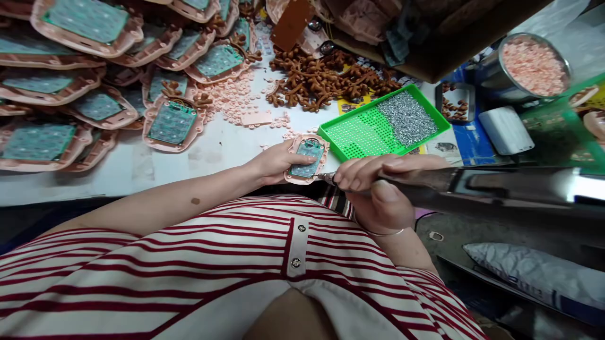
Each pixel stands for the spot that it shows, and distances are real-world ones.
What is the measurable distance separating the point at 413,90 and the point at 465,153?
23.2 centimetres

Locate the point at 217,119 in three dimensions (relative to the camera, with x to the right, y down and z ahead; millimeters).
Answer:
(-165, -126, 285)

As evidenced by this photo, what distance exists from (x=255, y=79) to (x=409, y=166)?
35.9cm

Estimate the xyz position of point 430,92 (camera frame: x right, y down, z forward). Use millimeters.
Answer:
(297, -245, 365)

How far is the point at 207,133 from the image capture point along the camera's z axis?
28.2cm

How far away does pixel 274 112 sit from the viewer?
0.301m

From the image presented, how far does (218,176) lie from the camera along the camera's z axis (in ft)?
0.695

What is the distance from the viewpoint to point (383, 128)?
1.050ft

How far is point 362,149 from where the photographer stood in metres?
0.306

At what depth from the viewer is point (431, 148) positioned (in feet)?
1.134

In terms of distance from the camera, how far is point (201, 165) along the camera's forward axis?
0.275m

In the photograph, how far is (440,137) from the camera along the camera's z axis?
0.358 m

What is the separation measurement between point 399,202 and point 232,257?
16.4cm

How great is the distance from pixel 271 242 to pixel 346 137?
10.48 inches

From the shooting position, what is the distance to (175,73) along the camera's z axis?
0.255 meters

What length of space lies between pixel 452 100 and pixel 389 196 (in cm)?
46.8

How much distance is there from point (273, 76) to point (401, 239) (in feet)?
1.441

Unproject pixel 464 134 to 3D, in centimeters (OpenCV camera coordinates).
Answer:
(38.2, -11.5, 36.7)
